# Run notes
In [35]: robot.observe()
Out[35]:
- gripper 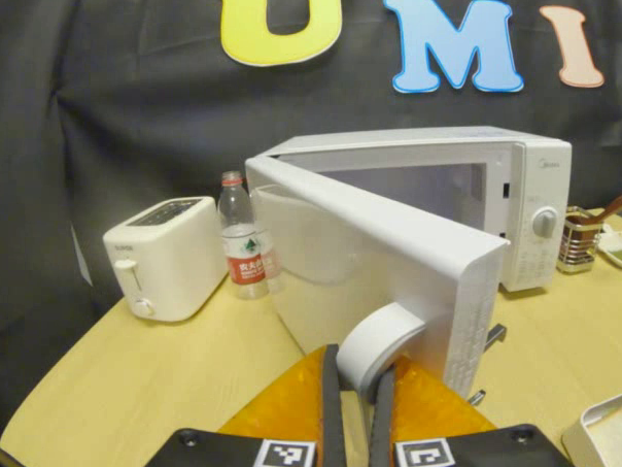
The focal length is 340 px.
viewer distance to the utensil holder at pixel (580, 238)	44 centimeters
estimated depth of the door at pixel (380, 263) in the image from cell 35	15 centimeters
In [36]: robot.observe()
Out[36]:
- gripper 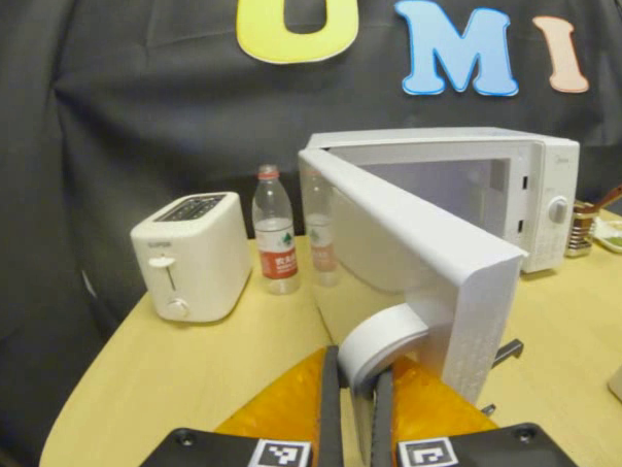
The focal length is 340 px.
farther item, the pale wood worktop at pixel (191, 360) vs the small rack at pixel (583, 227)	the small rack
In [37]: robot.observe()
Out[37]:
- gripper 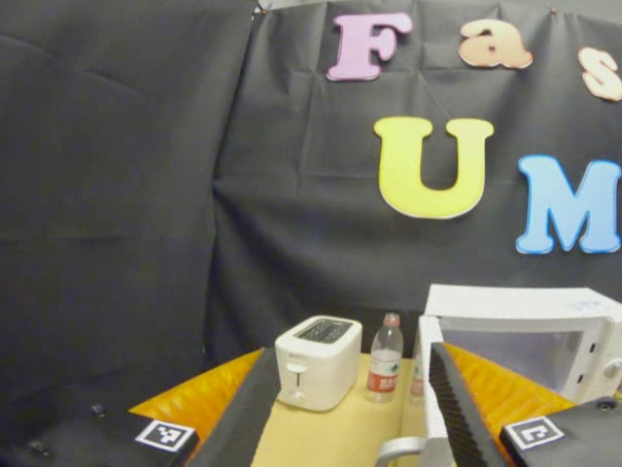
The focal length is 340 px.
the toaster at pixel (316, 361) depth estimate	57 centimeters
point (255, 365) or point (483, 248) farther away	point (483, 248)
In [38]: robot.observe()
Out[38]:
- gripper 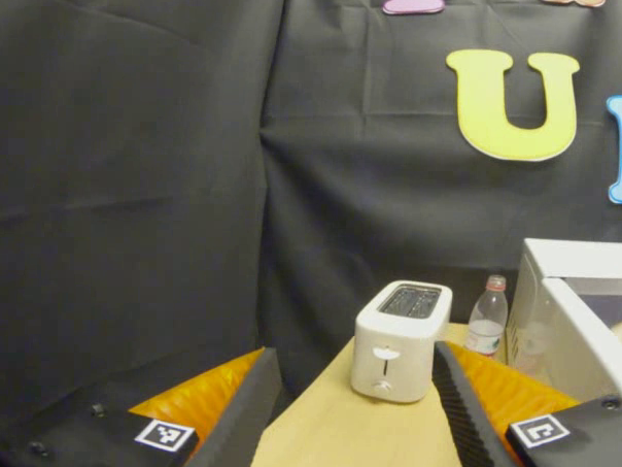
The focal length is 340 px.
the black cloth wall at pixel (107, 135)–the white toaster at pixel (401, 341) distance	62 centimeters
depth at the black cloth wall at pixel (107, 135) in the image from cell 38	49 centimeters
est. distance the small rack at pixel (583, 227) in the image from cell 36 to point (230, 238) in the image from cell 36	69 centimeters
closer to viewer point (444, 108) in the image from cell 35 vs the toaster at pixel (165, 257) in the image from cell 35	the toaster at pixel (165, 257) in the image from cell 35
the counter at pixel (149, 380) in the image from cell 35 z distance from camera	37 centimeters
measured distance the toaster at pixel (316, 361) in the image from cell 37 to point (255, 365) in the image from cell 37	48 centimeters
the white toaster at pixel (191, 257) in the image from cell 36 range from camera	45 centimeters
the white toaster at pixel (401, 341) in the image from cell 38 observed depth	44 centimeters
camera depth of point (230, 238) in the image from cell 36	55 centimeters
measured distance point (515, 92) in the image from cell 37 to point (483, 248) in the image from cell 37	58 centimeters
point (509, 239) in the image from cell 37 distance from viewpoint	81 centimeters
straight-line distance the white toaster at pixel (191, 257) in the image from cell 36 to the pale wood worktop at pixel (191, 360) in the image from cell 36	17 centimeters
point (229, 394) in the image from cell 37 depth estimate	11 centimeters
